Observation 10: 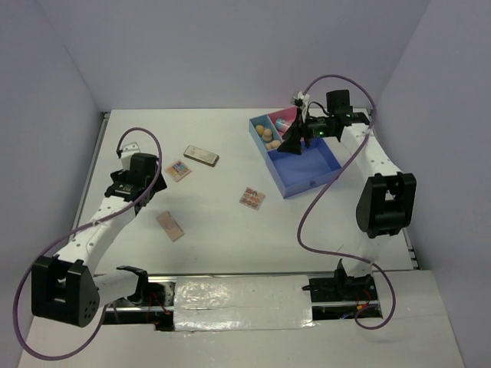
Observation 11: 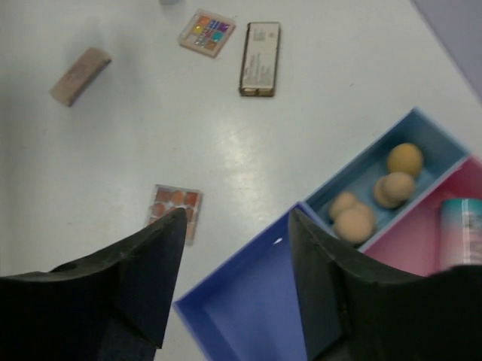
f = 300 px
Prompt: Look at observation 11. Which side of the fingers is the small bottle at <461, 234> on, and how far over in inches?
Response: With respect to the gripper tips, the lateral displacement of the small bottle at <461, 234> is 9.0 inches to the right.

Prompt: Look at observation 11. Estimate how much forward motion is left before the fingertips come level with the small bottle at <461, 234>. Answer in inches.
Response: Projected onto the approach axis, the distance from the fingertips to the small bottle at <461, 234> comes to 2.8 inches.

